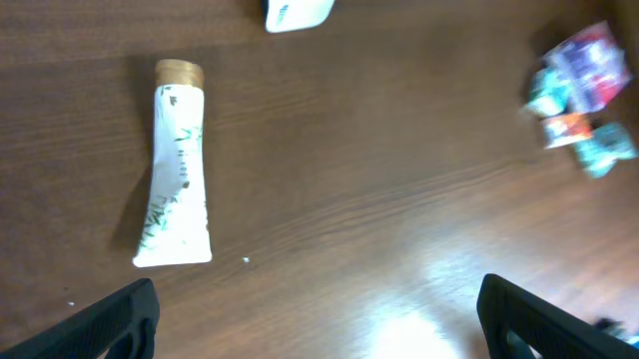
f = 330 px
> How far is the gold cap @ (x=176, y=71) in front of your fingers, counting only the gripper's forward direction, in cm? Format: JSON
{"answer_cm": 27.3}
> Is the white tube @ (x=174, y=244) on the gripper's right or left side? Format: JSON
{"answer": "left"}
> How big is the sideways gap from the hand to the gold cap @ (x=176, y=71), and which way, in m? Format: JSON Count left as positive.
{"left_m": 0.147}
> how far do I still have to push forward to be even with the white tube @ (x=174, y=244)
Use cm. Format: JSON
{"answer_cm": 19.4}
